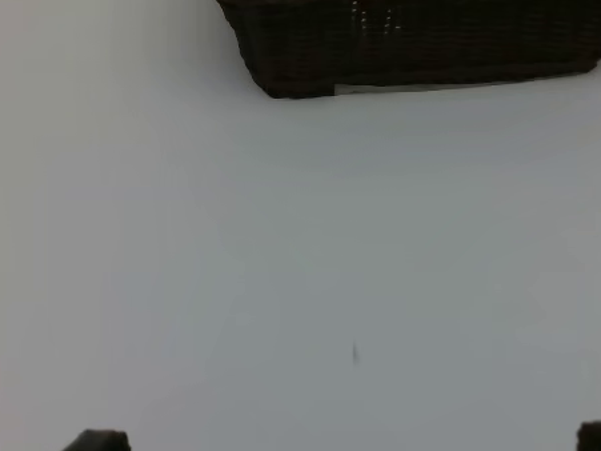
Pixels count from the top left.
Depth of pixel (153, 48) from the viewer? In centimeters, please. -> ~58.3 centimeters.
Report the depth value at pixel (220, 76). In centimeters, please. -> ~56.5 centimeters.
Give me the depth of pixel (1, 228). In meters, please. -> ~0.486 meters.
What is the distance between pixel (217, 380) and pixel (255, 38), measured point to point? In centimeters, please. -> ~21.4 centimeters.
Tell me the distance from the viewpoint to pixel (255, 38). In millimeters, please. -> ~506 millimeters.
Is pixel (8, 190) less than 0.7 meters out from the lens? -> Yes.
